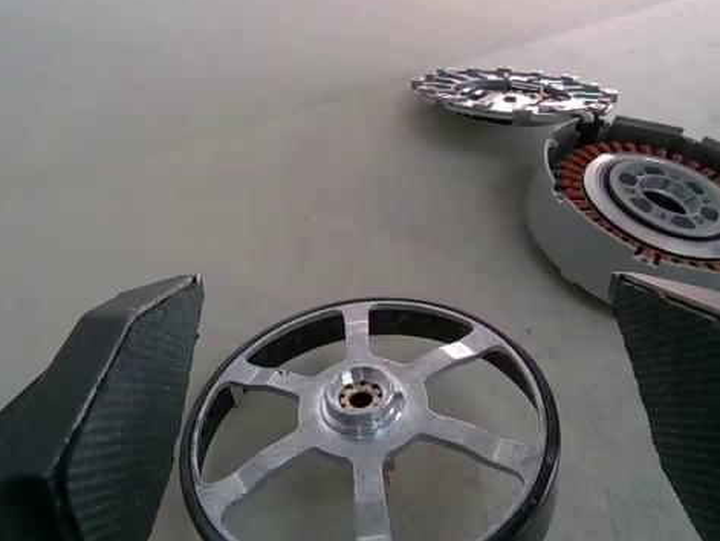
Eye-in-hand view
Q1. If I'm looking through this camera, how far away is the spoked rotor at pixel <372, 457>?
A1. Around 0.116 m.

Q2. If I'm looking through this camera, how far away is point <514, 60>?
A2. Around 0.323 m.

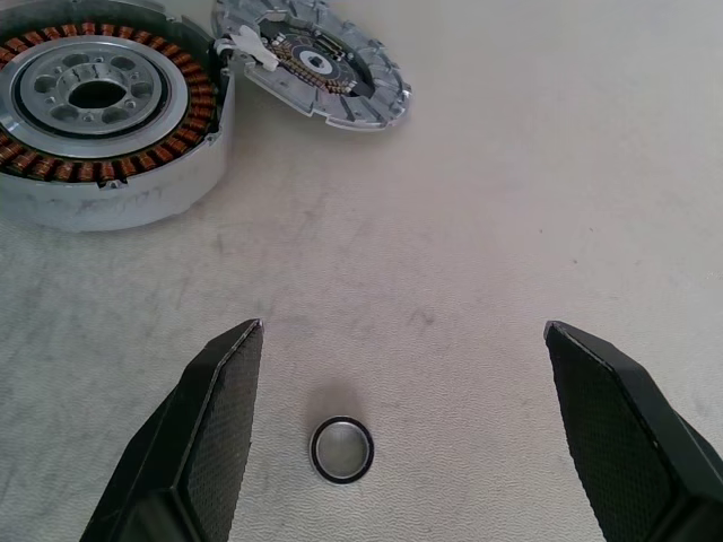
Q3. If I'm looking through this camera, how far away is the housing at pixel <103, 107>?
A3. Around 0.147 m.

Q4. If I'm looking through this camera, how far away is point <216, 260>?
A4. Around 0.154 m.

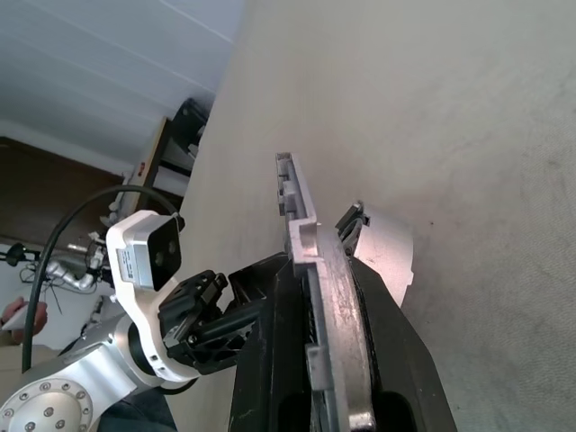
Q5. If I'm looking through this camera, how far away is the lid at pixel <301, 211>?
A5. Around 0.089 m.

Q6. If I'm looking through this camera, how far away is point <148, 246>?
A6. Around 0.205 m.

